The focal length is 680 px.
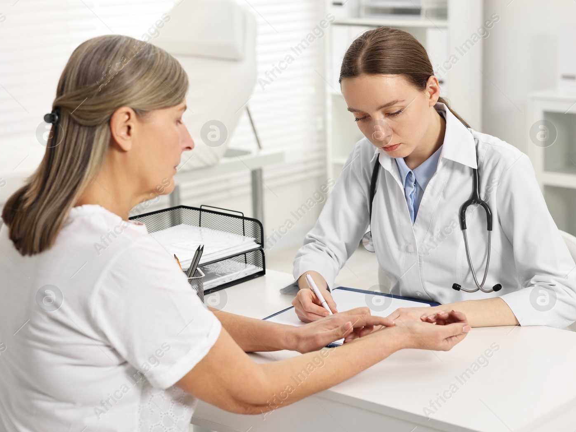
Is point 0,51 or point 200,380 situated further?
point 0,51

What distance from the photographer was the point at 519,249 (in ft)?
4.75

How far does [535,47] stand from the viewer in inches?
147

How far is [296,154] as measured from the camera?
14.3ft

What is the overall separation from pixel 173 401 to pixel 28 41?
245 centimetres

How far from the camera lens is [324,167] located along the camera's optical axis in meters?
4.54

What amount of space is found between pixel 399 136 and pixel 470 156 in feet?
0.58

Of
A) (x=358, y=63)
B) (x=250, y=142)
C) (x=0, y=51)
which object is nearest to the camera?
(x=358, y=63)

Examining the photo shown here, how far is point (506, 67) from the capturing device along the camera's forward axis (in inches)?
153

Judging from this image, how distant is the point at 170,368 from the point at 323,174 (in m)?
3.65

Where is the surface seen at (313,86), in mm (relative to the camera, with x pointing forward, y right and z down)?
(4428, 165, -848)

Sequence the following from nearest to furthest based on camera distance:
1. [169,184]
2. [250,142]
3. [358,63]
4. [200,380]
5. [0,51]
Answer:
1. [200,380]
2. [169,184]
3. [358,63]
4. [0,51]
5. [250,142]

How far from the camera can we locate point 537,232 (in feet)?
4.67

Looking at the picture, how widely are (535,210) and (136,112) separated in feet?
2.91

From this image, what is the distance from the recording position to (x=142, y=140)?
1010mm

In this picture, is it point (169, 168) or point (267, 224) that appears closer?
point (169, 168)

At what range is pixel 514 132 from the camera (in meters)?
3.90

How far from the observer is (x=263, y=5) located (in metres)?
3.99

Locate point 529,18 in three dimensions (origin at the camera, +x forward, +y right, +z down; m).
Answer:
(3.73, 1.33, -1.09)

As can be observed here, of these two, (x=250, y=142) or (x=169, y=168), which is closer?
(x=169, y=168)

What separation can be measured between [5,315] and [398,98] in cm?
91

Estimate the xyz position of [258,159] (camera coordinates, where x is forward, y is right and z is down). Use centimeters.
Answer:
(309, -13, -26)

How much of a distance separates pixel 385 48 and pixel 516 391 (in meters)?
0.79
